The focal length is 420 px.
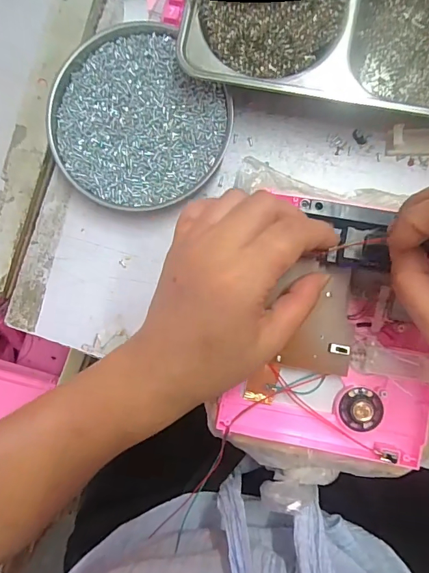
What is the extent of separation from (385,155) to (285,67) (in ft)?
0.327

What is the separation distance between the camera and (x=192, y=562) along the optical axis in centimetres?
24.6

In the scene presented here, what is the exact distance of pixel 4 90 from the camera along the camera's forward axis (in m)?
0.325

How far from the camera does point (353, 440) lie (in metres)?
0.276

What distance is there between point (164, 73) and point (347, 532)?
0.380 m

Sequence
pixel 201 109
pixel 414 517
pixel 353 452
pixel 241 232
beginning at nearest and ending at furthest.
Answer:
pixel 241 232 → pixel 353 452 → pixel 201 109 → pixel 414 517

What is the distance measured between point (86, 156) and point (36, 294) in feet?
0.382

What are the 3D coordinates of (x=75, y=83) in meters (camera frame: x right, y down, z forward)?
(-0.106, -0.154, 0.316)

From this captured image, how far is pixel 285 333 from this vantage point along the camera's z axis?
0.235m

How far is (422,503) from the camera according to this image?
0.647 m

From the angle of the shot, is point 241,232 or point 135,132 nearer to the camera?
point 241,232

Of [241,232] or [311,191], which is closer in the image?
[241,232]

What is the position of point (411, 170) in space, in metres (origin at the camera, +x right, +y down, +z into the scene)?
(0.148, -0.087, 0.314)

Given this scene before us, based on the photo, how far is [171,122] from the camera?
0.314m

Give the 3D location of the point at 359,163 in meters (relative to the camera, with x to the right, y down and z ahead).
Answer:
(0.110, -0.093, 0.317)

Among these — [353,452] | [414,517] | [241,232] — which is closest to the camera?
[241,232]

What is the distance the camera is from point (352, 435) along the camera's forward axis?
0.277 metres

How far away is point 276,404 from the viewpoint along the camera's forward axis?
28.5 cm

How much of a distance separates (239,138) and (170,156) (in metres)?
0.056

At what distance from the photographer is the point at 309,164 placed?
12.58 inches

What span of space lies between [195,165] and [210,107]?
4.3 centimetres

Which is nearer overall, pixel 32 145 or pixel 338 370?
pixel 338 370

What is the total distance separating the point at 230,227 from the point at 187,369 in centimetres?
7.7
